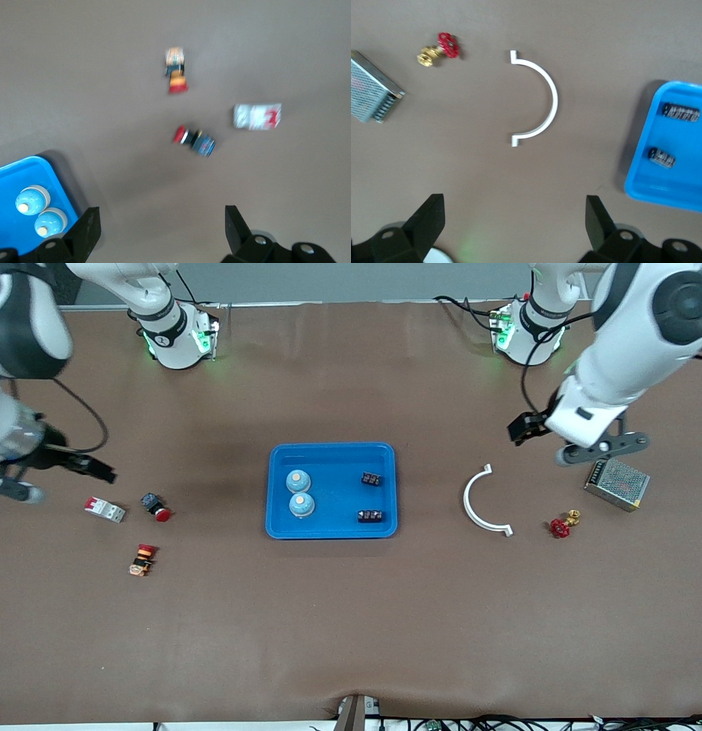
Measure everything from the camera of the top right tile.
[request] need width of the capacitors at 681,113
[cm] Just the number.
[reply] 2.9
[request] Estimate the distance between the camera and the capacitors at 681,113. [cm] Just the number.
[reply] 46.8
